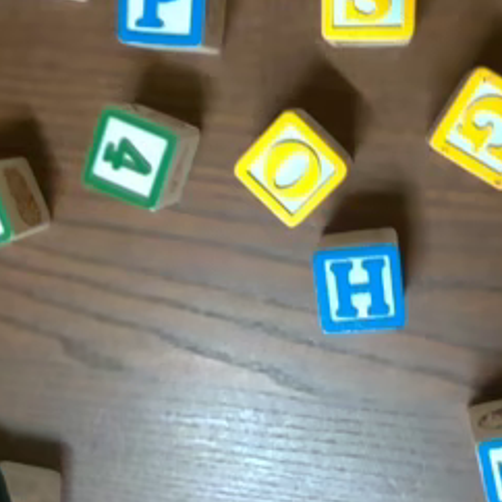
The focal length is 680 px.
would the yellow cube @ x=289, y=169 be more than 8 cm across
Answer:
no
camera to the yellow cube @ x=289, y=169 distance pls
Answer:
roughly 23.1 cm
